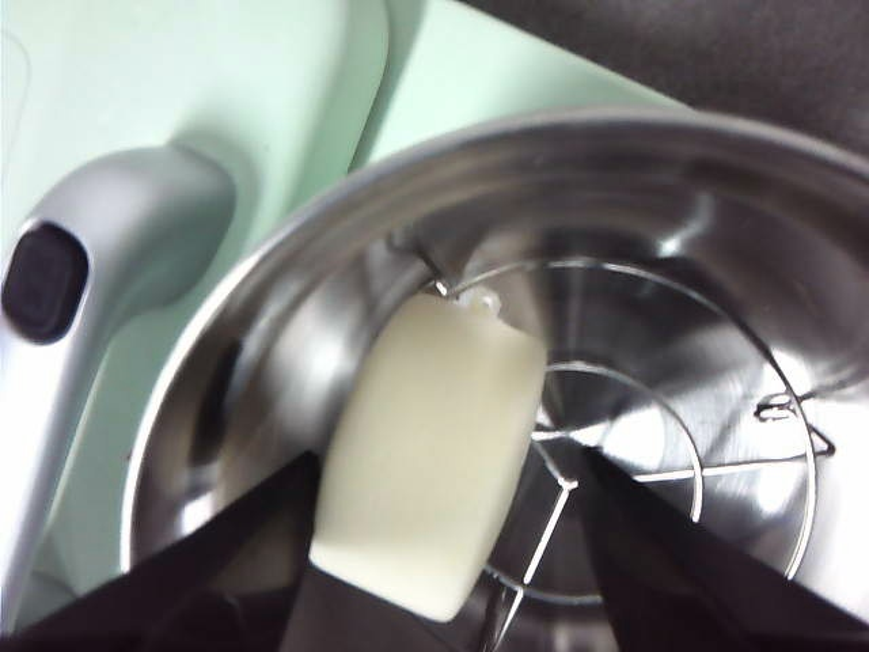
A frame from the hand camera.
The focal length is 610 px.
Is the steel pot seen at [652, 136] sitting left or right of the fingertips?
right
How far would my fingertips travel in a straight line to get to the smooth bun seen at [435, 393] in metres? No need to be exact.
0.03 m
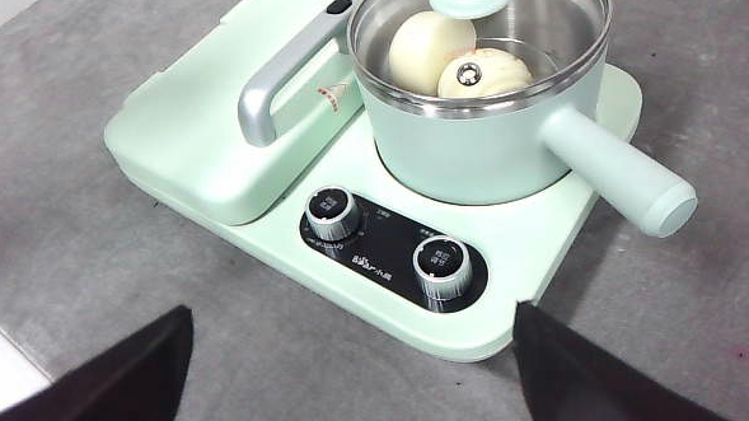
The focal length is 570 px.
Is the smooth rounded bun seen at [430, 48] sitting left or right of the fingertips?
right
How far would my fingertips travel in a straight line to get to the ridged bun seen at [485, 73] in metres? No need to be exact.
0.26 m
